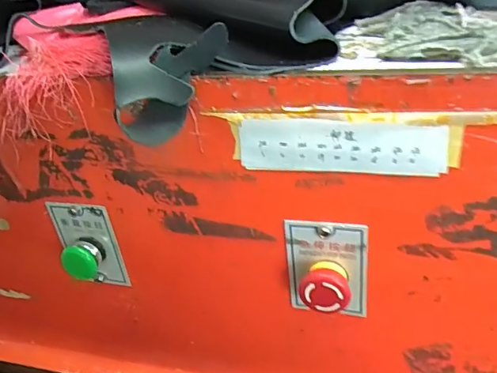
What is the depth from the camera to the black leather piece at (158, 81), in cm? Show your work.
Edges: (160, 17), (160, 145)
True size across the view ≈ 9.3 cm
Size in the image = 145 − 17 = 128 px
Focal length ≈ 460 px
Distance = focal length × true size ÷ size in the image = 460 × 9.3 ÷ 128 = 33.4 cm
